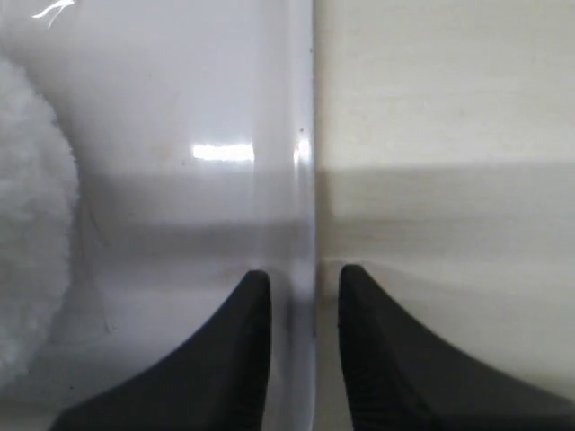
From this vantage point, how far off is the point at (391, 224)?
approximately 12.8cm
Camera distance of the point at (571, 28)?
approximately 11.7cm
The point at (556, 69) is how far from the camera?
approximately 11.8cm
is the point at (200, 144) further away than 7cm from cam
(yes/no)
yes
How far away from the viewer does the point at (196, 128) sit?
approximately 13.2cm
